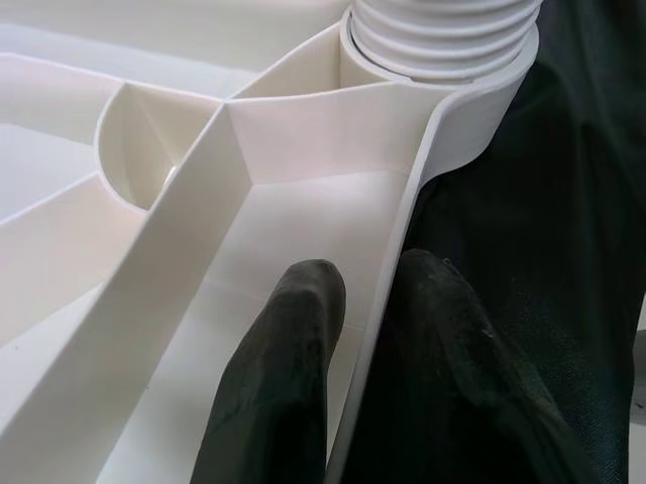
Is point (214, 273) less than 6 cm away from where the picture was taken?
no

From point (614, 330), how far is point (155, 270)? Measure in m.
About 0.127 m.

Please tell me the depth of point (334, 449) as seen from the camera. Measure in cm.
About 6.8 cm.

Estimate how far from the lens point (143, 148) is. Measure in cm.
Roughly 14.5 cm from the viewpoint.

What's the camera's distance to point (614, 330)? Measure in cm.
It's about 11.0 cm away.

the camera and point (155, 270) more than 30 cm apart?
no

